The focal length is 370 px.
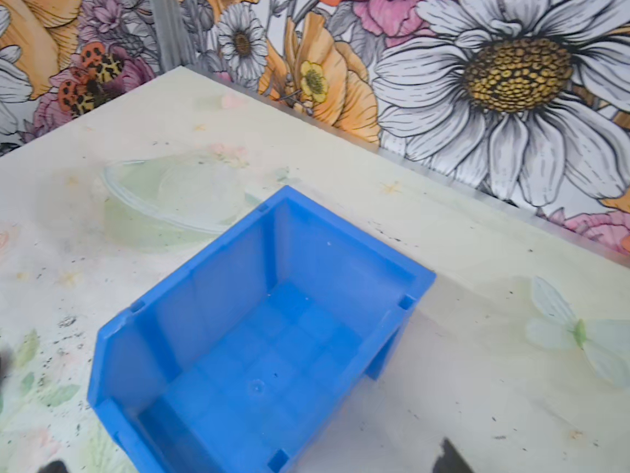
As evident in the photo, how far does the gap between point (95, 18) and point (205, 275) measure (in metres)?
0.618

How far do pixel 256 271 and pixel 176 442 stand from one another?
0.532 feet

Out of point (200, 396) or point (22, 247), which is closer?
point (200, 396)

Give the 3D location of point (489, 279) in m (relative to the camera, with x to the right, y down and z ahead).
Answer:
(0.188, 0.047, 0.443)

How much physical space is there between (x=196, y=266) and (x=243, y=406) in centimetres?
13.2

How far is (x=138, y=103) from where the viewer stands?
2.163ft

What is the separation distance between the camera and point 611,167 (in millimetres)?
468

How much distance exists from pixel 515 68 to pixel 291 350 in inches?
15.10

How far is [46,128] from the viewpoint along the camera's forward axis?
0.642m

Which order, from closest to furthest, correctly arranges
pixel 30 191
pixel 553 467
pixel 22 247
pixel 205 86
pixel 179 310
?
pixel 179 310 < pixel 553 467 < pixel 22 247 < pixel 30 191 < pixel 205 86

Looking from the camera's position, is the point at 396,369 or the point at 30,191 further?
the point at 30,191

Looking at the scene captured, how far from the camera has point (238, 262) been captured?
32.7 centimetres

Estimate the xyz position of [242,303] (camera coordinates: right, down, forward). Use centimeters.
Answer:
(-7.5, 6.5, 36.5)

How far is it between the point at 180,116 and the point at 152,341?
1.531 feet

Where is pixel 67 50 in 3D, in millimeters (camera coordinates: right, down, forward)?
(-448, -316, 623)

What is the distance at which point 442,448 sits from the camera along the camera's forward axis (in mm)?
319

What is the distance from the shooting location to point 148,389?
0.300 metres

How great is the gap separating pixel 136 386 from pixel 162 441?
0.053 meters

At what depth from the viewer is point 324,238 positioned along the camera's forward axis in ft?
1.104

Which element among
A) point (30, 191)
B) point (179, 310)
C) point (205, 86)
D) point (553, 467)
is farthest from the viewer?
point (205, 86)

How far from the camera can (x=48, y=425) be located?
29.1cm

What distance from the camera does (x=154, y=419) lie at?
302mm

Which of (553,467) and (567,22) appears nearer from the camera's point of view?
(553,467)
